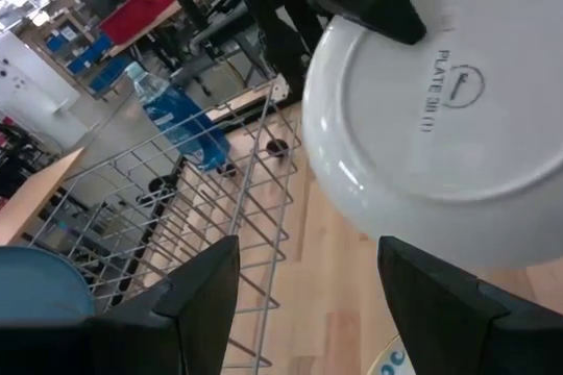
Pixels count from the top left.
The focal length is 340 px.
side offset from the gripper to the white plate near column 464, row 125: 9.2 cm to the right.
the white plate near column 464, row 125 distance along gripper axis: 9.1 cm.
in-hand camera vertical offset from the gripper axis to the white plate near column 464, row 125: 2.6 cm up.
